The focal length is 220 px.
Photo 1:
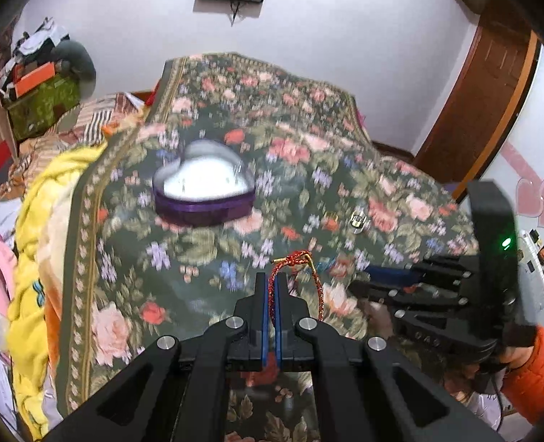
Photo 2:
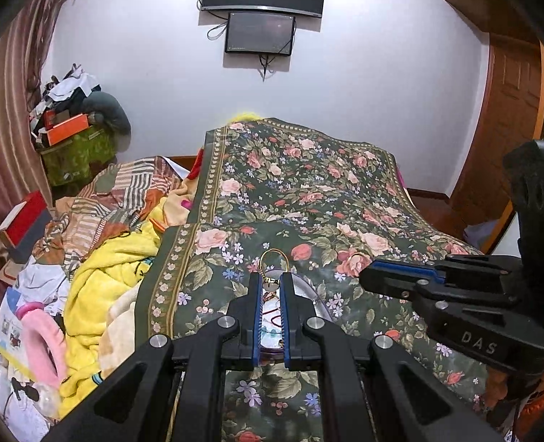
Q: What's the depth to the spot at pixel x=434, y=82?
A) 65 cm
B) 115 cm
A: B
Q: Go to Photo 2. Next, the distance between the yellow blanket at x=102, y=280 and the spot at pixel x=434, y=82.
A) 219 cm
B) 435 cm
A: A
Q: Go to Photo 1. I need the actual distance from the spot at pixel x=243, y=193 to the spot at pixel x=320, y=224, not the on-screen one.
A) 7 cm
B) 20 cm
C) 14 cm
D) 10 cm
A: D
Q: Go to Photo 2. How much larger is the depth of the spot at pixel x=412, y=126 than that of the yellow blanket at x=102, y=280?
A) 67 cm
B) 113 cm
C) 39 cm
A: B
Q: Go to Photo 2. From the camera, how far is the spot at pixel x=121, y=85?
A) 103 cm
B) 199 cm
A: A
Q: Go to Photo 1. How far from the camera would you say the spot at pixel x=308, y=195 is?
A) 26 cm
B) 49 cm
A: A
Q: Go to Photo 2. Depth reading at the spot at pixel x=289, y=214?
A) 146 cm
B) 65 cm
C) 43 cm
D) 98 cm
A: C
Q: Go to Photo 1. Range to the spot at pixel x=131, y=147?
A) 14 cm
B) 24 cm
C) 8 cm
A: B
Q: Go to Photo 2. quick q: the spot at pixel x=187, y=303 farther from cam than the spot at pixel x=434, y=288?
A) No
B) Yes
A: B
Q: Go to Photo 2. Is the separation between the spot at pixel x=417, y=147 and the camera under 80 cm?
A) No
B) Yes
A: A
